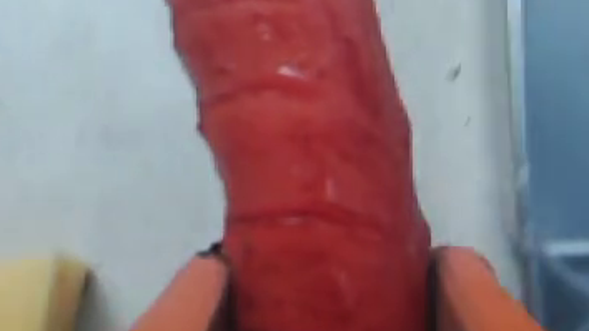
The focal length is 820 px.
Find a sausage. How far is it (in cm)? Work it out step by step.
Position in the image: (305, 127)
Edge pixels: (227, 211), (413, 185)
Apparent size = √((413 − 227)² + (211 − 185)²) = 188 px
Real size ≈ 2.4 cm
Depth = focal length × real size / apparent size = 820 × 2.4 / 188 = 10.5 cm
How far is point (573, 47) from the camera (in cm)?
24.1
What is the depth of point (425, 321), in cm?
10.0
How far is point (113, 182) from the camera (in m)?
0.23
